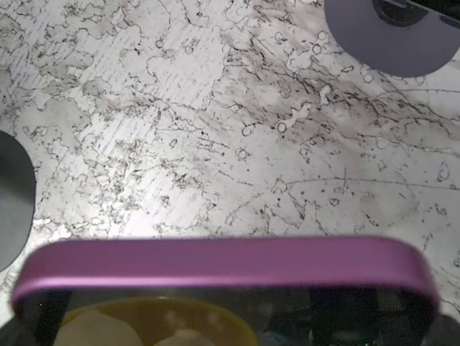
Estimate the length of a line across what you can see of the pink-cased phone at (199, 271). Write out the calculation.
Physical size ≈ 6.5 cm
Opposite edges: (21, 272), (429, 271)
Apparent size = √((429 - 21)² + (272 - 271)²) = 408 px
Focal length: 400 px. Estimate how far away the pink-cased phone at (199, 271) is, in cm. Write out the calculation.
Distance = focal length × physical size / apparent size = 400 × 6.5 / 408 = 6.4 cm
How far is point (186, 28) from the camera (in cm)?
23.9
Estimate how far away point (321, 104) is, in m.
0.23
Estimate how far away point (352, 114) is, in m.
0.23
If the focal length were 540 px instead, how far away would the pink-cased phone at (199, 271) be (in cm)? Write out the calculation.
Distance = focal length × physical size / apparent size = 540 × 6.5 / 408 = 8.6 cm
